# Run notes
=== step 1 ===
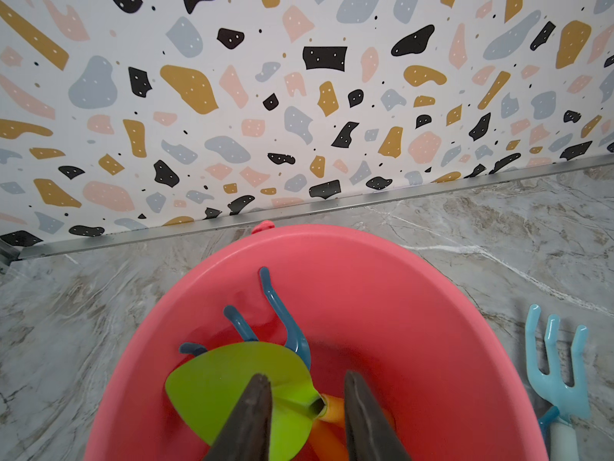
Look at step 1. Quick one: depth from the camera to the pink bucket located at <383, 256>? Around 0.173 meters.
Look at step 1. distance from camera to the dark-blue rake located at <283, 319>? Around 0.201 meters.
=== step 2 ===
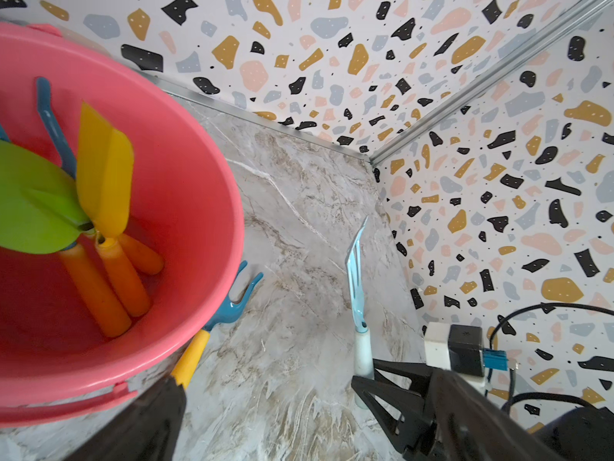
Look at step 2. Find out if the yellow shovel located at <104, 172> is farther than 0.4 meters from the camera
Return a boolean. False
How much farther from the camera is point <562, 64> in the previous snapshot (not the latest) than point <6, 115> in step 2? 0.178 meters.
